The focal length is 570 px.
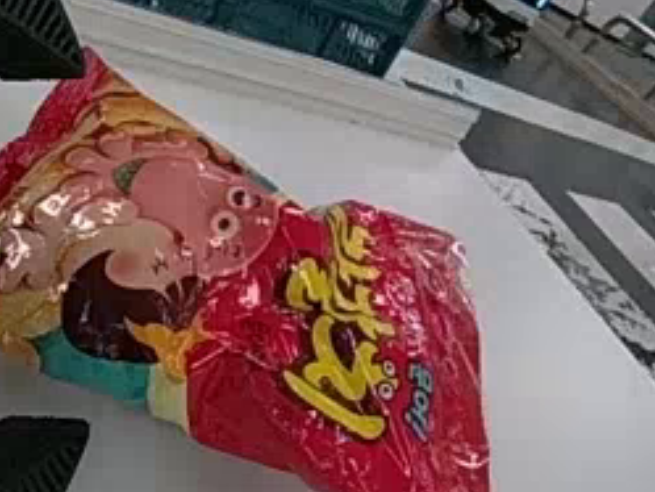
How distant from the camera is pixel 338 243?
0.23m

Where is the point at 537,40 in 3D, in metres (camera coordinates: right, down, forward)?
(2.587, -2.540, 7.151)

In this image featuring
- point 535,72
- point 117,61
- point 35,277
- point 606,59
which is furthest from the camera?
point 606,59

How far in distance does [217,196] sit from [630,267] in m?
3.02

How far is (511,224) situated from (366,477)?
0.38 metres

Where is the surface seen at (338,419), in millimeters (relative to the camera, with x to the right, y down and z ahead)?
(3, 57, 189)

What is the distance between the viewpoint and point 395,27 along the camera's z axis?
57.3cm

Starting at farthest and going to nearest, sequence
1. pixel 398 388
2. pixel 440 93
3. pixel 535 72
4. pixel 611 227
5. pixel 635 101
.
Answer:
pixel 635 101
pixel 535 72
pixel 440 93
pixel 611 227
pixel 398 388

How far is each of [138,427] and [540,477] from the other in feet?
0.68

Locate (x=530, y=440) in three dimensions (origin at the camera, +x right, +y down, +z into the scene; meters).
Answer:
(0.109, 0.106, 0.314)

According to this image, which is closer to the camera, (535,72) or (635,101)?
(535,72)

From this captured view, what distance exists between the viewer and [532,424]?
325 mm

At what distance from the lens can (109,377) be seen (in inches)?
6.76

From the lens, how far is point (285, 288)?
206mm

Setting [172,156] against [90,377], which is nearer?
[90,377]

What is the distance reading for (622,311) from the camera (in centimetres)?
240.0

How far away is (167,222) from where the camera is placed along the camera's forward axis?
0.19 m

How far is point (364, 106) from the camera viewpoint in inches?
20.49

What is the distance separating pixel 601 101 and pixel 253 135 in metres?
6.49

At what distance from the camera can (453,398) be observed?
226 millimetres

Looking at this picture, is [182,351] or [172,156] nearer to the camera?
[182,351]

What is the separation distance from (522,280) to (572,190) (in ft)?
10.17

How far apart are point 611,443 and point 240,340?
27.1 cm
